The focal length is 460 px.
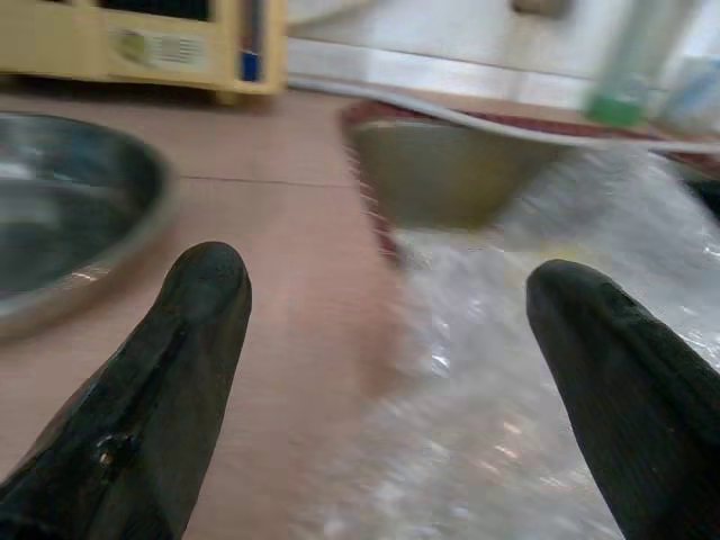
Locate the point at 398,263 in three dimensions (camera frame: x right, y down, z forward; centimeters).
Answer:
(1.7, -0.2, 22.3)

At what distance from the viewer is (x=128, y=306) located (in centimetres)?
16.7

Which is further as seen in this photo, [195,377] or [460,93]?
[460,93]

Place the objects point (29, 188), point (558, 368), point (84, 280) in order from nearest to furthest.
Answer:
1. point (558, 368)
2. point (84, 280)
3. point (29, 188)

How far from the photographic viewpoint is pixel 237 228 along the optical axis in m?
0.23

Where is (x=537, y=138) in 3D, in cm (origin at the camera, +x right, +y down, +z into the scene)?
(18.0, -13.4, 46.9)

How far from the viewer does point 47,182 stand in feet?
0.68

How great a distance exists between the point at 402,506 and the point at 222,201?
0.18 m

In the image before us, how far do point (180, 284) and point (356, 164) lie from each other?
245 millimetres

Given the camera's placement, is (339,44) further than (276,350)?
Yes

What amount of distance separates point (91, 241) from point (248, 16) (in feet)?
0.64

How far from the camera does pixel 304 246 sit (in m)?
0.22

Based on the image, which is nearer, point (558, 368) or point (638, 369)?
point (638, 369)

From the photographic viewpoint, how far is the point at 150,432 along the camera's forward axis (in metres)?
0.06

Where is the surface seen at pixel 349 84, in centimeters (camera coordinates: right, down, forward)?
(-1.5, -19.4, 48.0)

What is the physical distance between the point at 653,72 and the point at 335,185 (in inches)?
16.82

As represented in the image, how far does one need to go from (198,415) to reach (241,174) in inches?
8.66

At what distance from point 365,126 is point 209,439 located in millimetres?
381

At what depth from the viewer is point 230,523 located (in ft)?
0.36

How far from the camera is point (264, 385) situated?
0.480 feet

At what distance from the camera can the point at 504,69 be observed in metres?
0.52

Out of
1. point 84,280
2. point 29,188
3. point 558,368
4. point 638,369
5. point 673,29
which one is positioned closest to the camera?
point 638,369

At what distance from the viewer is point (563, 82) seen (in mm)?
546
